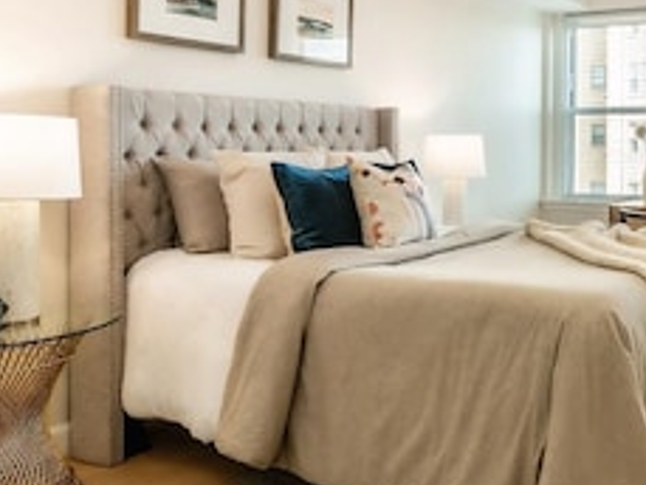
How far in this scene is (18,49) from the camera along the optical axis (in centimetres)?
310

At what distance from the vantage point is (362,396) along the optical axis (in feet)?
7.89

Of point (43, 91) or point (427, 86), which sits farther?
point (427, 86)

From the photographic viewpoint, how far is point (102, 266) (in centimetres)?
313

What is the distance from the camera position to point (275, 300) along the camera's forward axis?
8.51ft

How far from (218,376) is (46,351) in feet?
1.63

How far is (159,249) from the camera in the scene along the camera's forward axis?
10.9ft

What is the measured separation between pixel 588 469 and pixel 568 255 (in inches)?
40.6

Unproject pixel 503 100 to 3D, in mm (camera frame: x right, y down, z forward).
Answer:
(1290, -1016, 5601)

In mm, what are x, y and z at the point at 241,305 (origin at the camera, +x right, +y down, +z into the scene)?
(-234, 196, 2778)

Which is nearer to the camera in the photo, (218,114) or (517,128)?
(218,114)

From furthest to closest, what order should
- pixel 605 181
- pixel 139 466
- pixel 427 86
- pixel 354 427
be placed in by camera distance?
pixel 605 181
pixel 427 86
pixel 139 466
pixel 354 427

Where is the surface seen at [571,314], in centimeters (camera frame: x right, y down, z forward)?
(63, 18, 199)

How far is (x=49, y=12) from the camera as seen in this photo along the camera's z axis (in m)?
3.17

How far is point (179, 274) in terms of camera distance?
3.01 m

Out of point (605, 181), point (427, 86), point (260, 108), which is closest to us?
point (260, 108)

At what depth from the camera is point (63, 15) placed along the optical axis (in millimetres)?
3211

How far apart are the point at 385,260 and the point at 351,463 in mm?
646

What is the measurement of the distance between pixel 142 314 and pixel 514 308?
146 cm

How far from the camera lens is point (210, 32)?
3.67 meters

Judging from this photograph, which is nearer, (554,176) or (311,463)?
(311,463)

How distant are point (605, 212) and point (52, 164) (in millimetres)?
4201

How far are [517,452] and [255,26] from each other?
254 cm
